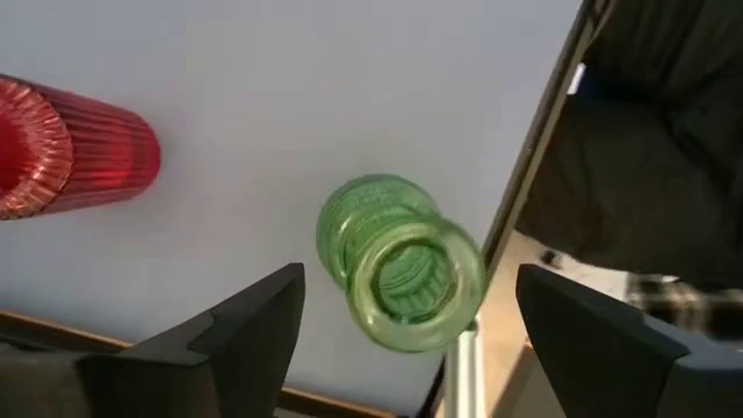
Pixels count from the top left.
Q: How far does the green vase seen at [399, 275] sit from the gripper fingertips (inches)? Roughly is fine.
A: Around 1in.
